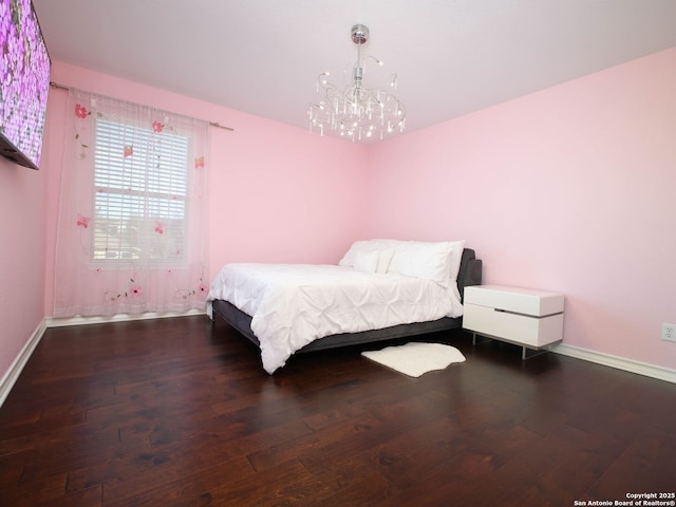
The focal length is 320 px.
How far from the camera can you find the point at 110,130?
319cm

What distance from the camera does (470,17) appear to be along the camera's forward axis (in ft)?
7.05

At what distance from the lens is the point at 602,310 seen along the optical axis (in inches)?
103

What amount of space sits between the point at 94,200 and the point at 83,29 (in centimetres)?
143

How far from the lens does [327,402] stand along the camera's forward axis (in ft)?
5.94

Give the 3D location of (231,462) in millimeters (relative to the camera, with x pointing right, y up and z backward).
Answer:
(-422, -829, -1281)

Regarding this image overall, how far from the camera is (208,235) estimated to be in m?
3.72

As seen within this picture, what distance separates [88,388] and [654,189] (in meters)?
4.03

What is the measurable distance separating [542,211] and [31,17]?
3789 mm

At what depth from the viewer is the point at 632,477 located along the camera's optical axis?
1256 mm

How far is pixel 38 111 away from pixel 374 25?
7.10 ft

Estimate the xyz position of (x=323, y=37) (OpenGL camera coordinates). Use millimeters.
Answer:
(-106, 1608, -2398)

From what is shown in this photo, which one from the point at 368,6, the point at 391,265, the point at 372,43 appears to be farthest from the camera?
the point at 391,265

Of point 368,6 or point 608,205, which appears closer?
point 368,6

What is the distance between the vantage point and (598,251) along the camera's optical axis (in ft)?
8.70

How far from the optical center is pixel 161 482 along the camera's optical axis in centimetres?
116

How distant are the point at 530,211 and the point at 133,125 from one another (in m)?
4.04

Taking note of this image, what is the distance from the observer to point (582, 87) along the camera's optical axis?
2760mm

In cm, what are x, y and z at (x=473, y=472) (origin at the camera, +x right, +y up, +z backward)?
(53, -86, -126)

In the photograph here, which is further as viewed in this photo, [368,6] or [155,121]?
[155,121]

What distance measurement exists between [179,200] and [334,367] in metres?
2.53

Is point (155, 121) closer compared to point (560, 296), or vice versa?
point (560, 296)

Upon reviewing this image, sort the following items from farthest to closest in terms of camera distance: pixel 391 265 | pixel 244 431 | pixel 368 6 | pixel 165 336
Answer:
pixel 391 265
pixel 165 336
pixel 368 6
pixel 244 431
